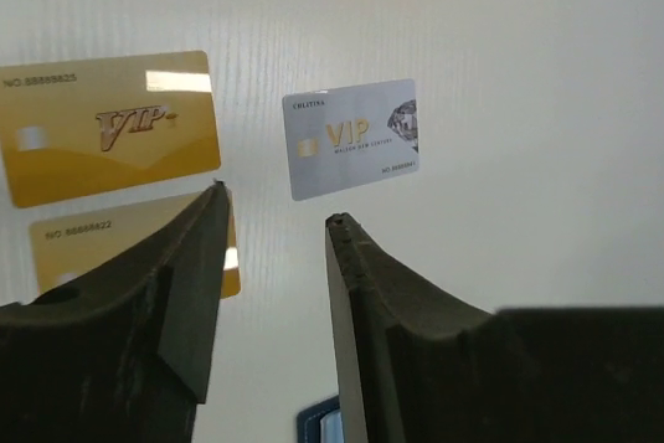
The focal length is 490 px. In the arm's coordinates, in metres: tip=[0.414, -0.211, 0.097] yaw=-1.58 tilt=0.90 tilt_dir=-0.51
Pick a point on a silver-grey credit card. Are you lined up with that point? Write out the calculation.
Silver-grey credit card: at (351, 137)
Spot straight below the gripper: (191, 186)
Error right in the picture ≈ 0.088 m
Error up in the picture ≈ 0.019 m
Picture right, in the arm's axes = (cos(yaw), sin(yaw)) = (cos(-1.58), sin(-1.58)) = (-0.009, -1.000)
Picture up, in the arm's axes = (-sin(yaw), cos(yaw)) = (1.000, -0.009)
Move = error right × picture right + error up × picture up = 0.088 × (-0.009, -1.000) + 0.019 × (1.000, -0.009) = (0.018, -0.088) m
New position = tip + move = (0.414, -0.211) + (0.018, -0.088) = (0.432, -0.299) m
Length of the move = √(0.018² + (-0.088)²) = 0.090 m
Lined up (within 0.02 m)? 0.090 ≥ 0.02, so no
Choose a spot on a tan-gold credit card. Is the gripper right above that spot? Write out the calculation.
Tan-gold credit card: at (92, 125)
Spot straight below the gripper: (191, 186)
Error right in the picture ≈ -0.040 m
Error up in the picture ≈ 0.029 m
Picture right, in the arm's axes = (cos(yaw), sin(yaw)) = (cos(-1.58), sin(-1.58)) = (-0.009, -1.000)
Picture up, in the arm's axes = (-sin(yaw), cos(yaw)) = (1.000, -0.009)
Move = error right × picture right + error up × picture up = -0.040 × (-0.009, -1.000) + 0.029 × (1.000, -0.009) = (0.029, 0.040) m
New position = tip + move = (0.414, -0.211) + (0.029, 0.040) = (0.443, -0.171) m
Length of the move = √(0.029² + 0.040²) = 0.049 m
Lined up (within 0.02 m)? 0.049 ≥ 0.02, so no
